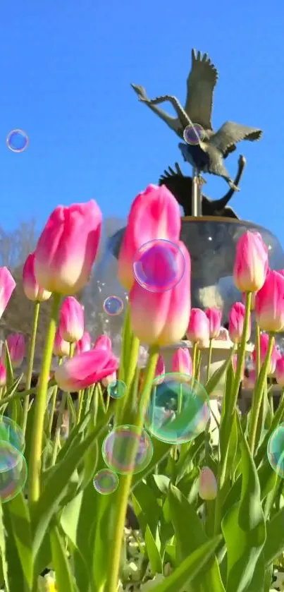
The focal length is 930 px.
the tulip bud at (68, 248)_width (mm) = 48
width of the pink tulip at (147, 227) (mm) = 43
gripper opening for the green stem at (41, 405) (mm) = 8
